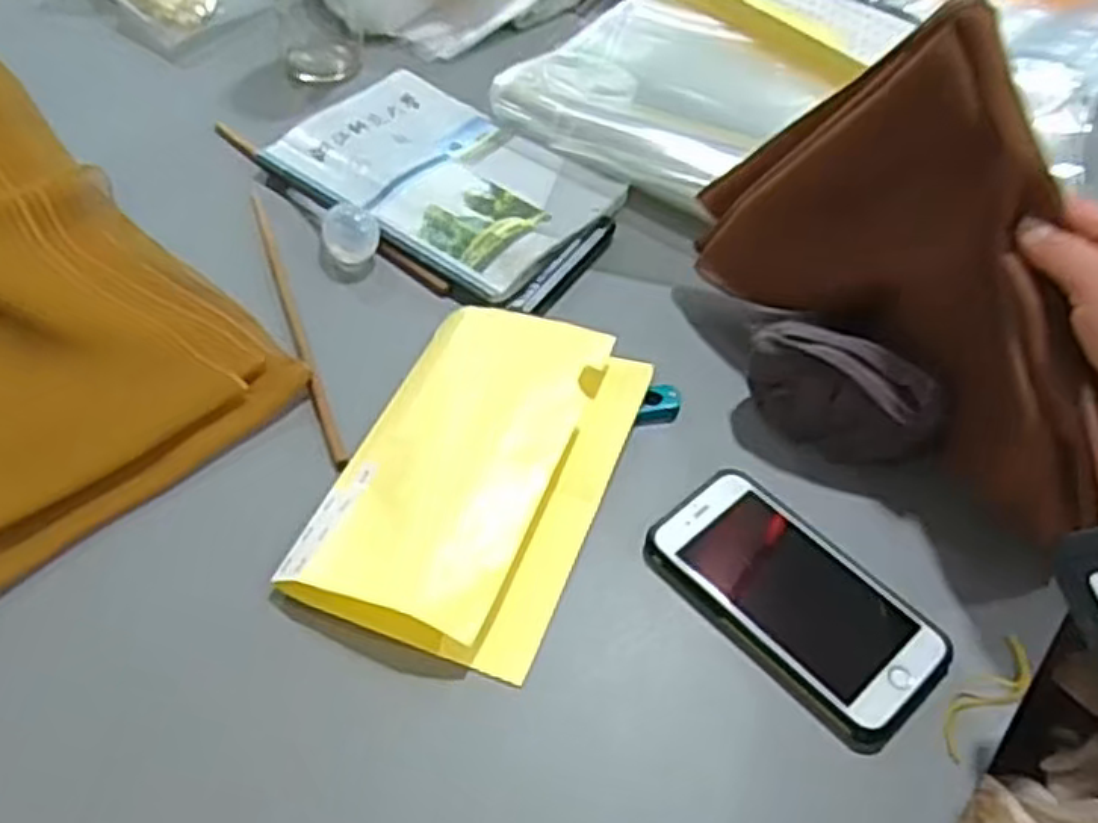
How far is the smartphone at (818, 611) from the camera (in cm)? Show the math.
Opposite edges: (682, 501), (915, 710)
Physical size parallel to the image plane ≈ 15.0 cm
Size in the image = sqrt((915 - 682)^2 + (710 - 501)^2) = 313 px
Focal length ≈ 990 px
Depth = focal length * physical size / size in the image = 990 * 15.0 / 313 = 47.4 cm
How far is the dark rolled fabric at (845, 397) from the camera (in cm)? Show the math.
Opposite edges: (748, 361), (942, 429)
Physical size parallel to the image plane ≈ 10.8 cm
Size in the image = sqrt((942 - 748)^2 + (429 - 361)^2) = 206 px
Depth = focal length * physical size / size in the image = 990 * 10.8 / 206 = 51.9 cm
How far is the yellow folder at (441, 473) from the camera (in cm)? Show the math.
Opposite edges: (536, 316), (399, 643)
Physical size parallel to the image plane ≈ 18.2 cm
Size in the image = sqrt((536 - 399)^2 + (643 - 316)^2) = 355 px
Depth = focal length * physical size / size in the image = 990 * 18.2 / 355 = 50.8 cm
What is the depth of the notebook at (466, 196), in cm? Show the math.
Opposite edges: (259, 150), (543, 299)
Physical size parallel to the image plane ≈ 21.3 cm
Size in the image = sqrt((543 - 259)^2 + (299 - 150)^2) = 321 px
Depth = focal length * physical size / size in the image = 990 * 21.3 / 321 = 65.7 cm
